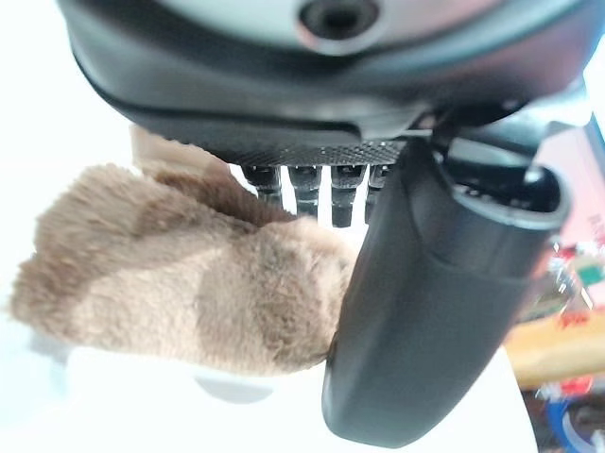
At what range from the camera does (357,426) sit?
0.087 metres

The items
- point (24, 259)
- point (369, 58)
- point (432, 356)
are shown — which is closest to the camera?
point (369, 58)

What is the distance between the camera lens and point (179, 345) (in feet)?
0.344

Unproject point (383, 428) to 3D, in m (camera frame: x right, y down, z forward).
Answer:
(0.020, 0.057, 0.085)

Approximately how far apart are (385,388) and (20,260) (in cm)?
12.5

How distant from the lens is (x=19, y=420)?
8.3 cm

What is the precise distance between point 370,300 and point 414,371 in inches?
0.82

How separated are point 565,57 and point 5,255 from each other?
15.4cm

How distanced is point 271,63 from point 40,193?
0.118 m

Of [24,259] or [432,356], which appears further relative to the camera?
[24,259]

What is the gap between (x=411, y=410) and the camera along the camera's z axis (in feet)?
0.255

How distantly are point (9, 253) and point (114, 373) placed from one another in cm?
5.4

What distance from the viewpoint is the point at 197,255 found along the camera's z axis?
0.349ft

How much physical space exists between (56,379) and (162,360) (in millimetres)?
32

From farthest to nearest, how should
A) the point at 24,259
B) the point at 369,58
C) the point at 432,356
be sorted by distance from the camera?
1. the point at 24,259
2. the point at 432,356
3. the point at 369,58

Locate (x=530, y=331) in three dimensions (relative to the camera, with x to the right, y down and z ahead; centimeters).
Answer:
(24.4, 10.7, 32.7)

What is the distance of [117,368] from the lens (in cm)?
10.5

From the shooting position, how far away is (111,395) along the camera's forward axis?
0.102 meters

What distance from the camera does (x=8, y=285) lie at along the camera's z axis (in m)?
0.093

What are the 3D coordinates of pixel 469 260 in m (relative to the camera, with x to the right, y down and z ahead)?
(0.027, 0.004, 0.050)

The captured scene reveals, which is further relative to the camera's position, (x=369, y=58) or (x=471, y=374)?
(x=471, y=374)

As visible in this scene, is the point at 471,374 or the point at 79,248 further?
the point at 79,248

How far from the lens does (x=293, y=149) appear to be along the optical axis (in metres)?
0.069
